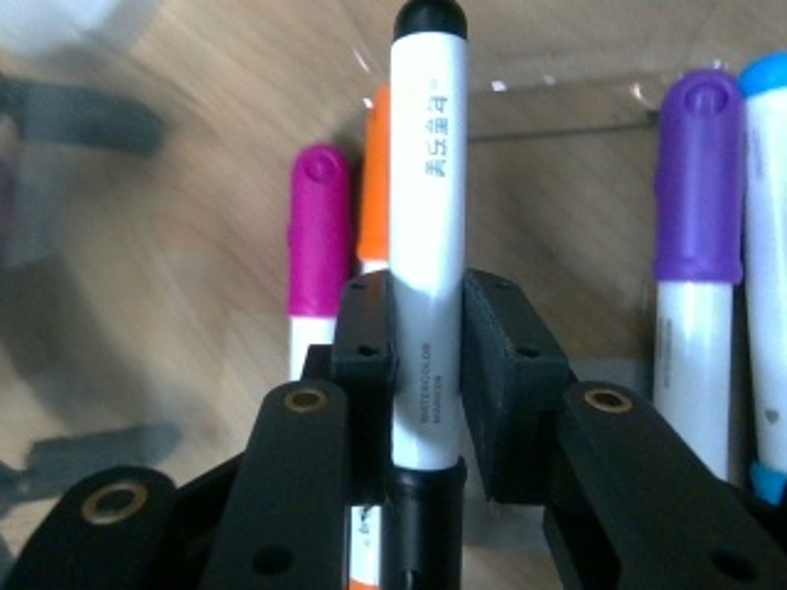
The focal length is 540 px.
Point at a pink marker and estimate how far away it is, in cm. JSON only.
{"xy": [320, 217], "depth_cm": 14.2}
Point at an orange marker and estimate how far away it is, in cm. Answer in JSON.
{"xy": [372, 239], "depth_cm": 13.5}
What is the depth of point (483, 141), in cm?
14.9
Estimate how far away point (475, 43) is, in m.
0.151
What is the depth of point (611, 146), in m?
0.140
